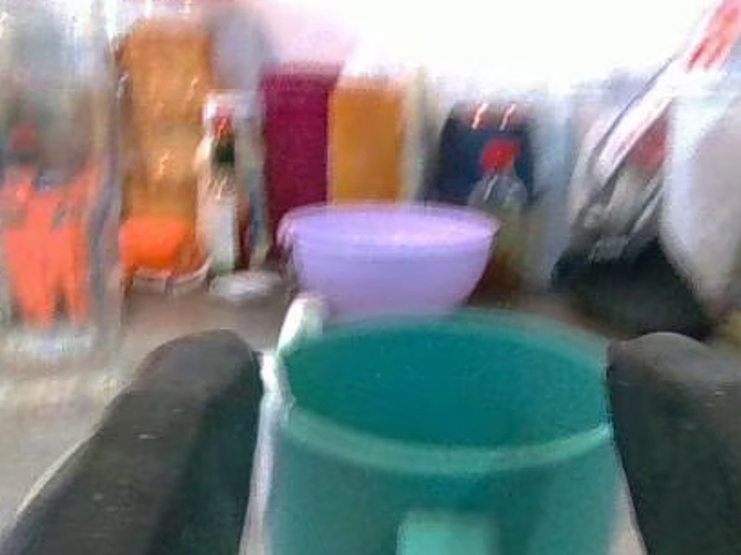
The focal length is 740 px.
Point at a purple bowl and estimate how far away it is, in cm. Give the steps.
Position in the image: (348, 255)
Endpoints: (294, 262), (487, 262)
Span in pixels = 487 - 294 = 193 px
Actual span: about 12.1 cm
Distance = focal length * actual span / span in pixels = 740 * 12.1 / 193 = 46.4 cm
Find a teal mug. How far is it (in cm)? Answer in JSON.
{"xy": [443, 501], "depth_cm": 12.8}
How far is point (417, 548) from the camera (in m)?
0.122
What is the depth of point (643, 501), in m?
0.090
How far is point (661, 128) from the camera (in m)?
0.490
